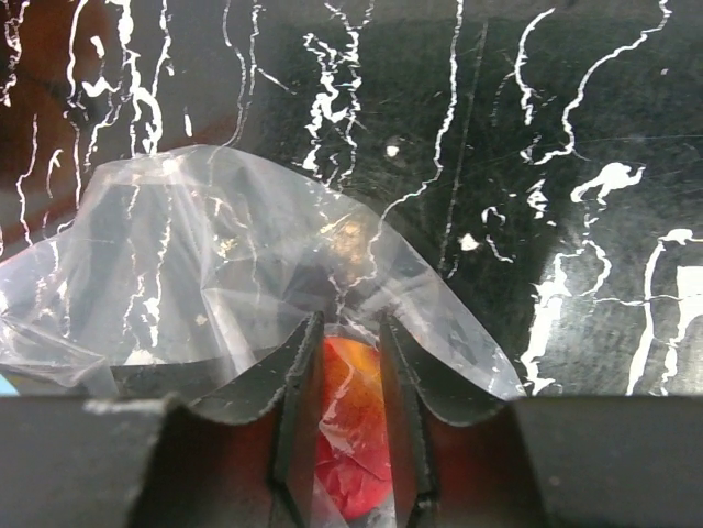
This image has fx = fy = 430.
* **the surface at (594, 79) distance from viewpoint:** 15.1 cm
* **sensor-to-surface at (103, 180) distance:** 22.7 cm
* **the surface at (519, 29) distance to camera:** 15.7 cm
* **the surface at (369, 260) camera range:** 18.7 cm
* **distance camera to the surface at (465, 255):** 17.2 cm
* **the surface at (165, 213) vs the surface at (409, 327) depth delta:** 4.0 cm
